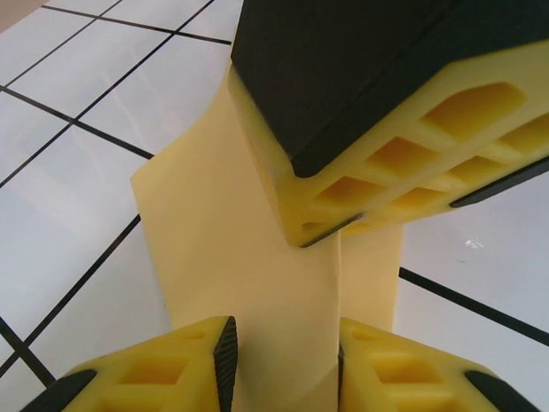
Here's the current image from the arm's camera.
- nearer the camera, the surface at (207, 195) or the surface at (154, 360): the surface at (154, 360)
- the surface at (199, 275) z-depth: 5.4 in
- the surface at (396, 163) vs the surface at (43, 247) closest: the surface at (396, 163)
